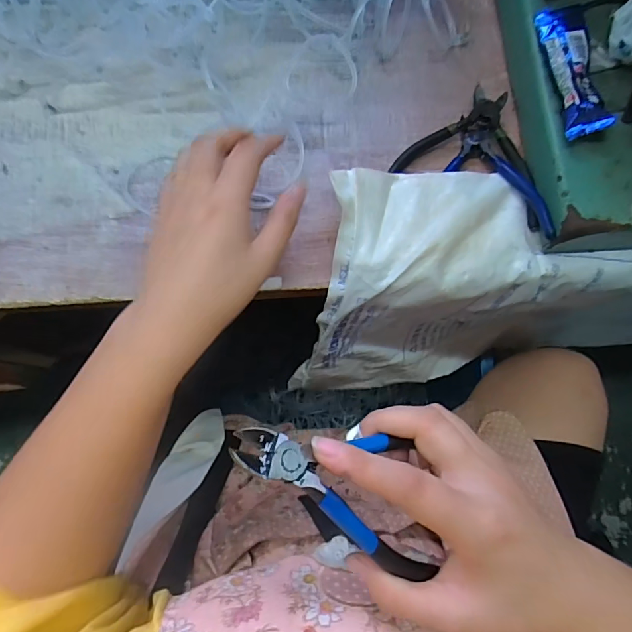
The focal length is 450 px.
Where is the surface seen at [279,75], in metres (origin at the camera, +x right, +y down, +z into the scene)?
(-0.031, -0.206, 0.387)

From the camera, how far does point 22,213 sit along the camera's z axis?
1.177 ft

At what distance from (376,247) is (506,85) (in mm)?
196

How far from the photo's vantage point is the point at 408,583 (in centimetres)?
20.2

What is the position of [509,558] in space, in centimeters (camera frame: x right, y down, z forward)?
(8.1, 10.2, 18.9)

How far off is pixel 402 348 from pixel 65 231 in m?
0.366

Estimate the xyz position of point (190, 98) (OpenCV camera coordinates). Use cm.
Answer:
(-10.5, -18.2, 37.9)

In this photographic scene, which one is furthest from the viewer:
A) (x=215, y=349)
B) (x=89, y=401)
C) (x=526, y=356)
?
(x=215, y=349)

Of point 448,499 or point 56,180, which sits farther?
point 56,180

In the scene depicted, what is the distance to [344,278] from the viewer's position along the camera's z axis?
1.111ft

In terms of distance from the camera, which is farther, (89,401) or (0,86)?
(0,86)

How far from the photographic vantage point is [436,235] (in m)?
0.337

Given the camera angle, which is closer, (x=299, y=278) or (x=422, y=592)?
(x=422, y=592)

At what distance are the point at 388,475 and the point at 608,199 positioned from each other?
0.267 meters

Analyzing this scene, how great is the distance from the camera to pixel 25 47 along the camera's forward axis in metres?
0.352

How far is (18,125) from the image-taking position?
37.8 centimetres

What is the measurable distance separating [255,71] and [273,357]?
64.9 centimetres

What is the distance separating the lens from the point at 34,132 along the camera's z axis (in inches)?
14.83

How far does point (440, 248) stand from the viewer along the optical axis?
0.338 metres

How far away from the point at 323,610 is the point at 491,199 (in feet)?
0.975

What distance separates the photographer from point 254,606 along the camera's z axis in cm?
23.1

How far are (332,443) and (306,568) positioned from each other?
11.0cm

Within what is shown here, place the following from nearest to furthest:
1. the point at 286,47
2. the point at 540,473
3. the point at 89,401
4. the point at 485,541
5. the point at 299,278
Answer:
1. the point at 485,541
2. the point at 89,401
3. the point at 299,278
4. the point at 286,47
5. the point at 540,473
